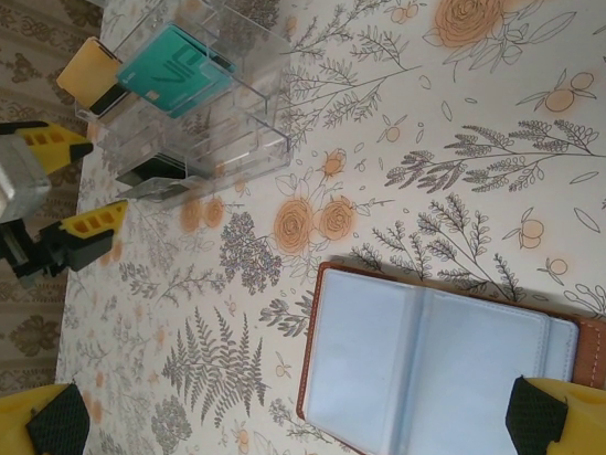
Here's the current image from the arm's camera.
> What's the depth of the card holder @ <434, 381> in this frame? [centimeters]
Approx. 21.4 centimeters
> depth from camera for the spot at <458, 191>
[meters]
Approx. 0.229 meters
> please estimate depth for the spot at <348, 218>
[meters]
Approx. 0.279 meters
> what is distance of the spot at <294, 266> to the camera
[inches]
Approx. 12.2 inches
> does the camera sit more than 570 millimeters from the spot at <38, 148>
No
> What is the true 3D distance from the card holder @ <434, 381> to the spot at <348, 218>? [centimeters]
Approx. 11.2 centimeters
